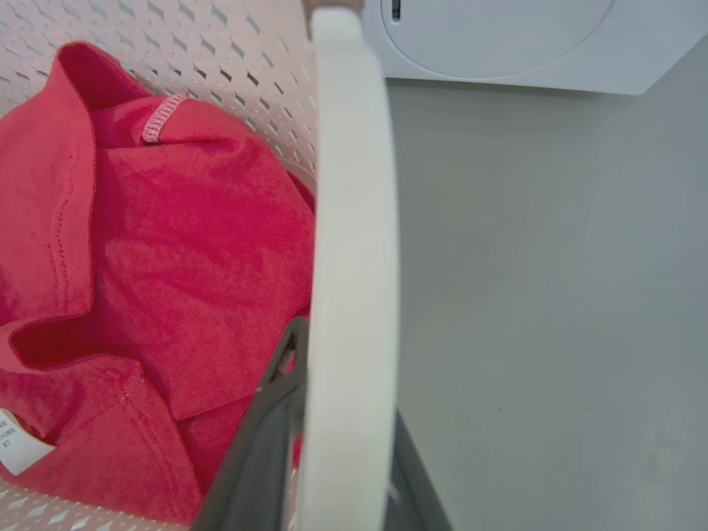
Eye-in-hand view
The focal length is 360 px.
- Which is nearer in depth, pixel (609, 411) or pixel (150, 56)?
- Pretty sure it's pixel (150, 56).
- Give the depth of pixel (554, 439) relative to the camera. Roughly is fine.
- That's 0.17 metres.
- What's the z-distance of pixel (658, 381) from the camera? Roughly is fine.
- That's 0.16 metres.
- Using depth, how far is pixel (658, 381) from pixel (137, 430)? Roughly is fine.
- It comes to 0.22 metres.
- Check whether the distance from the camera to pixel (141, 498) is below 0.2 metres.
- Yes.
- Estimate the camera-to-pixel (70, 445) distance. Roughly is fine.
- About 0.13 metres.
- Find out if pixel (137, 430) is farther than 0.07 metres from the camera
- Yes.
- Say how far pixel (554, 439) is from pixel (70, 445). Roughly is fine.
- They're about 0.20 metres apart.
